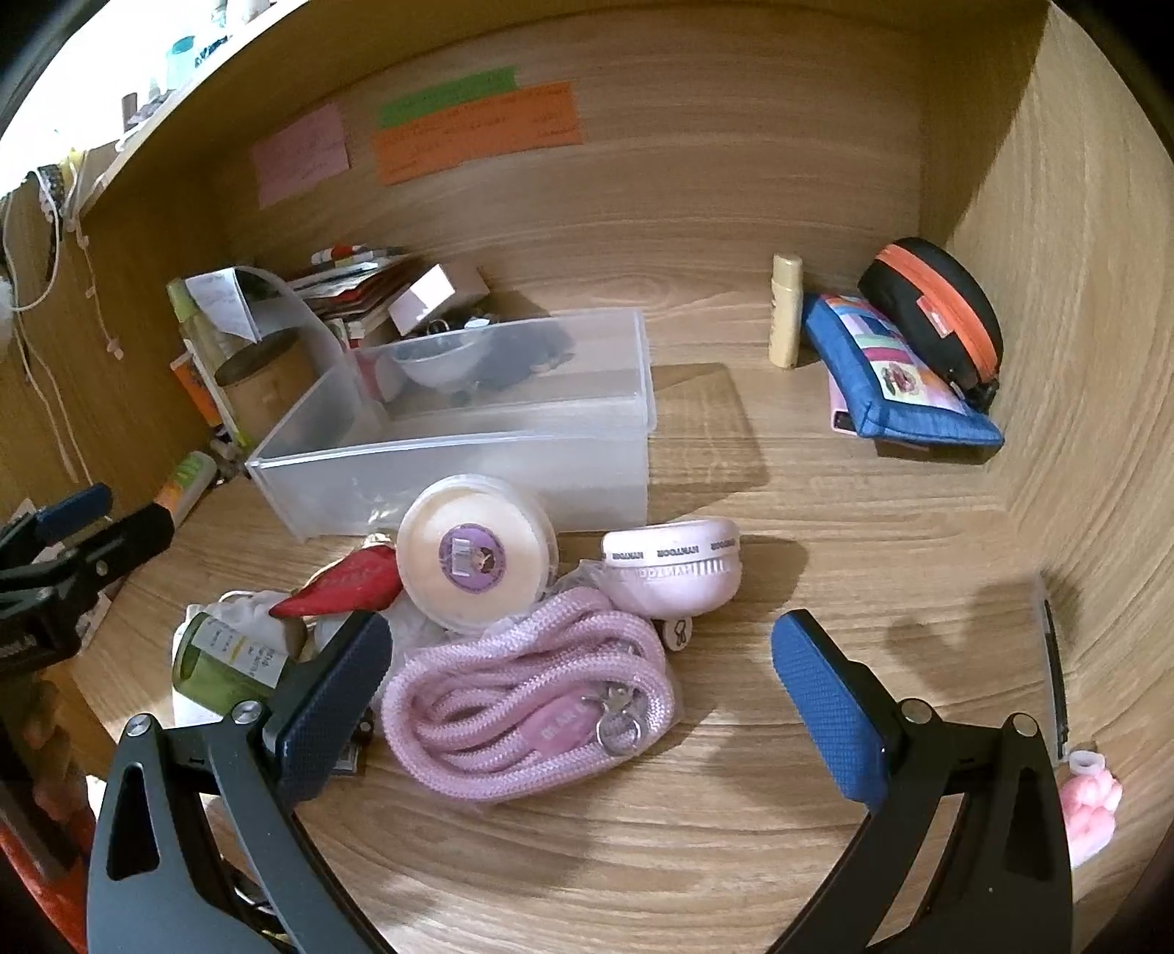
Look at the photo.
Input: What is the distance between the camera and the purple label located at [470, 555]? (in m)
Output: Approximately 0.180 m.
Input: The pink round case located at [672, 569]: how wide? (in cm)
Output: Approximately 3.9 cm.
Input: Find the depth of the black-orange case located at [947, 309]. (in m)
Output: Approximately 0.205 m.
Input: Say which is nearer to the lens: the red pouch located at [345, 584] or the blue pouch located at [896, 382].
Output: The red pouch.
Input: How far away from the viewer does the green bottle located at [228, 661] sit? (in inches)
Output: Approximately 6.1 in.
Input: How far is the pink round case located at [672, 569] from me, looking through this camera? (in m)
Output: Approximately 0.172 m.
